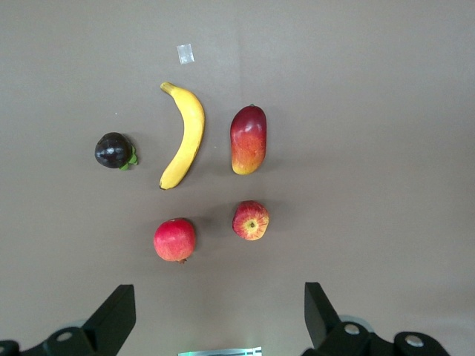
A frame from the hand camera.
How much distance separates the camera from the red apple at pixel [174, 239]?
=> 51.7 centimetres
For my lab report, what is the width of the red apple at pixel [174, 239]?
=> 7.4 centimetres
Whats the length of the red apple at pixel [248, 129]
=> 11.6 centimetres
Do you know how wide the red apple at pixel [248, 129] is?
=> 5.9 centimetres
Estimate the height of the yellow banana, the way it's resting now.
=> 3.5 centimetres
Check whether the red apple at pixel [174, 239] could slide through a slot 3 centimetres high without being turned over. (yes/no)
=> No
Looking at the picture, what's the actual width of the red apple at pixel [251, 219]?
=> 6.3 centimetres
